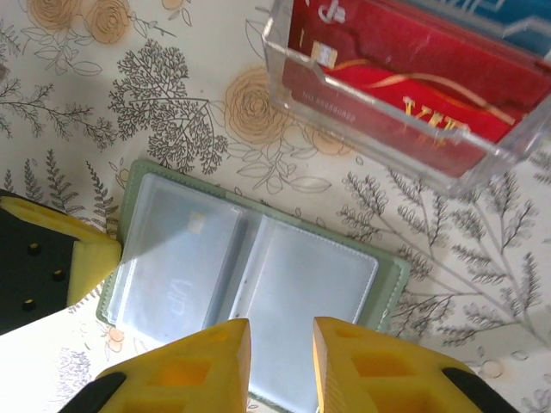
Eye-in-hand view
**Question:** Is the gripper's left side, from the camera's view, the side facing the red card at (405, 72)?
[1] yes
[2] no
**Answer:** 2

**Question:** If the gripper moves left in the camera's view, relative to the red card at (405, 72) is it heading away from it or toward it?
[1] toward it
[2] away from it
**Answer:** 2

